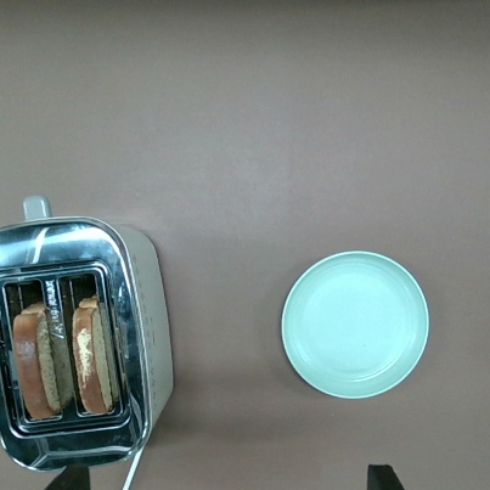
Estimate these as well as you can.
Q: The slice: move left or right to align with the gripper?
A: right
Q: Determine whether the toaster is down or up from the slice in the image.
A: up
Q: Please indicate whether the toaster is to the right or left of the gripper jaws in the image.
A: left
